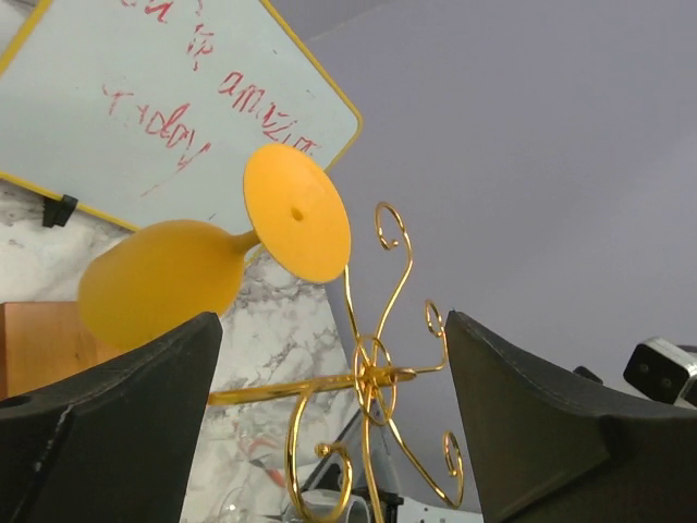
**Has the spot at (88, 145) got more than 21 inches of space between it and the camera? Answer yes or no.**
no

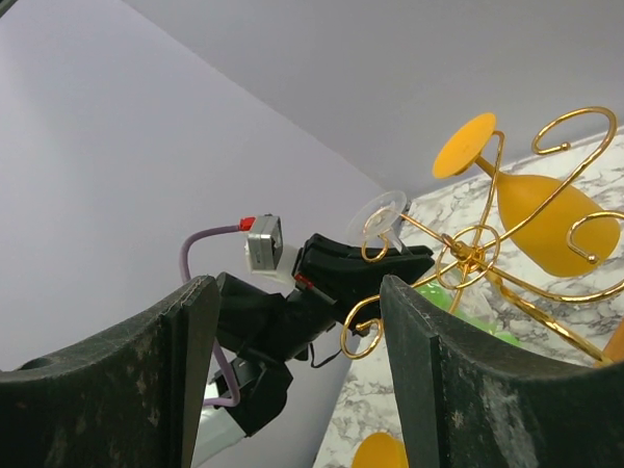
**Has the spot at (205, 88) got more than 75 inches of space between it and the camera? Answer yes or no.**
no

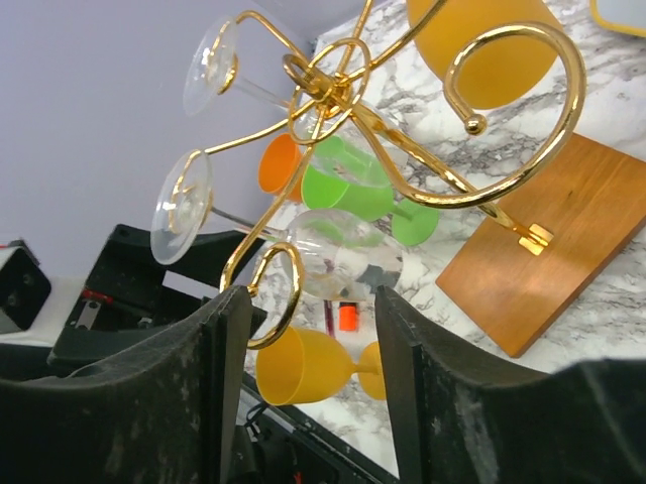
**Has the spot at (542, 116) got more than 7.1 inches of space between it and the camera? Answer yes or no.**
yes

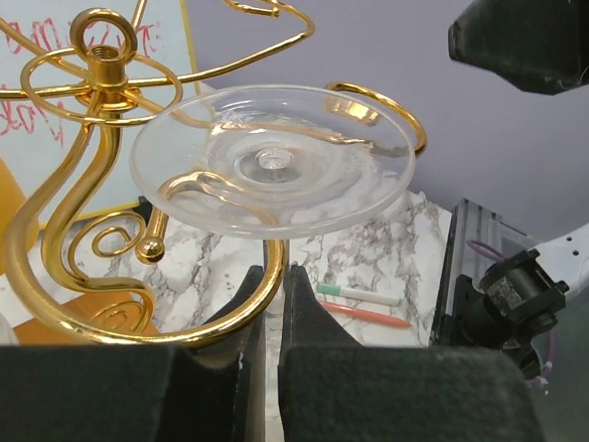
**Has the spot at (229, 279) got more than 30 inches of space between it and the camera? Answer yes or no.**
no

